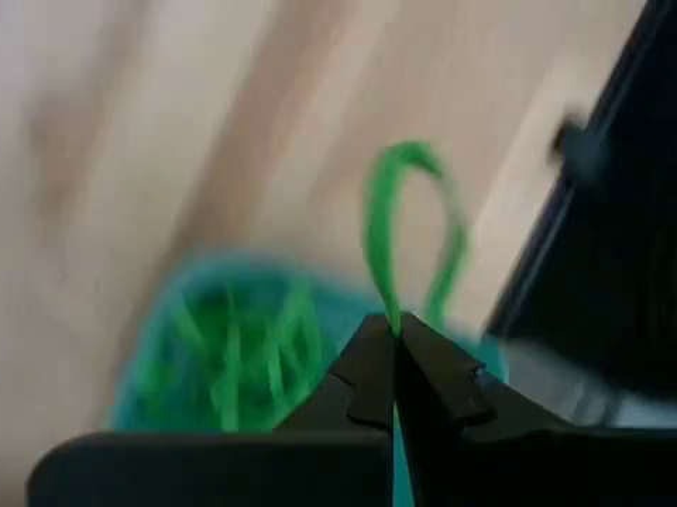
**what is distance of point (0, 26) to the camera
a: 0.068 meters b: 0.145 meters**
b

**Report the depth value at point (284, 172).
a: 0.090 meters b: 0.197 meters c: 0.433 meters**
b

**Which is at a greater distance from the camera, point (550, 24) or point (33, 226)?
a: point (33, 226) b: point (550, 24)**
b

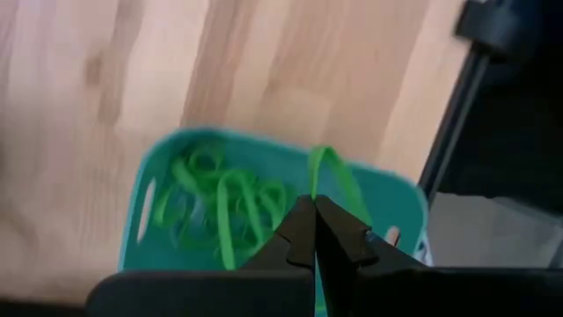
**what is distance of point (501, 39) to the camera
a: 0.209 meters b: 0.116 meters**
a

**Report the depth value at point (110, 239).
a: 0.378 meters b: 0.190 meters**
b

**Which is at a greater distance from the camera, point (169, 18) or point (464, 56)?
a: point (464, 56) b: point (169, 18)**
a

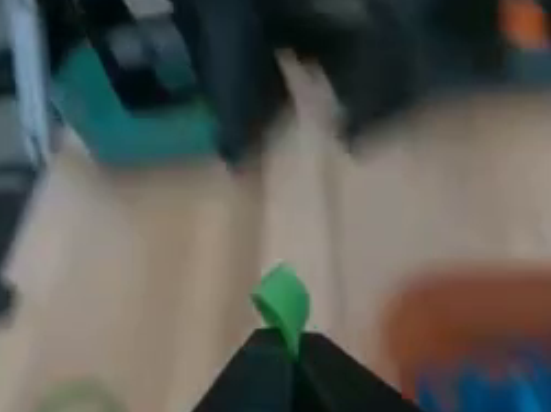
**what is distance of point (466, 51) to the camera
a: 0.797 meters b: 0.209 meters c: 0.408 meters d: 1.555 meters**
b

**Report the depth value at point (332, 36).
a: 0.356 meters b: 0.234 meters**
b

**Which is at a greater distance from the camera, point (527, 369) or point (315, 193)?
a: point (527, 369) b: point (315, 193)**
b

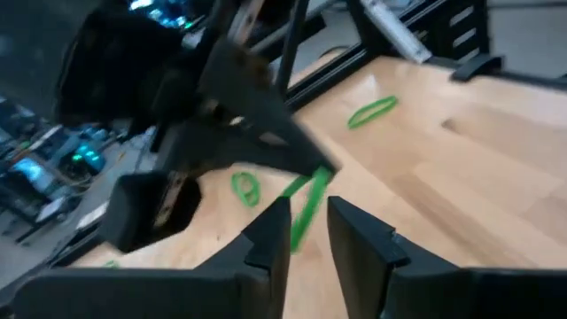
**what is distance of point (267, 119) to the camera
a: 0.068 meters b: 0.032 meters c: 0.141 meters**
c

**Report the depth value at point (462, 227).
a: 0.227 meters b: 0.470 meters**
a

**Which is at a greater distance from the camera, point (219, 207) or point (82, 107)?
a: point (219, 207) b: point (82, 107)**
a

